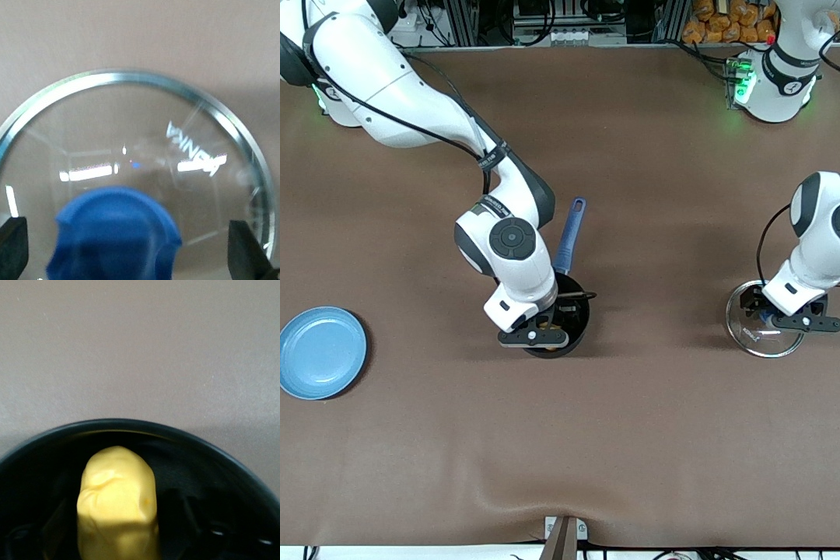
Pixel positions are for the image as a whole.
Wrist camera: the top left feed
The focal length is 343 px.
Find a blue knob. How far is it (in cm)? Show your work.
Location: (116, 252)
Edge pixels: (56, 242), (173, 266)
Apparent size = sqrt((173 - 56)^2 + (266 - 242)^2) = 119 px
Physical size: about 5.1 cm
Distance = focal length * physical size / apparent size = 343 * 5.1 / 119 = 14.7 cm
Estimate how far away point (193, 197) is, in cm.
19.9
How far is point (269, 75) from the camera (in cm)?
19.7
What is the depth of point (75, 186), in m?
0.200
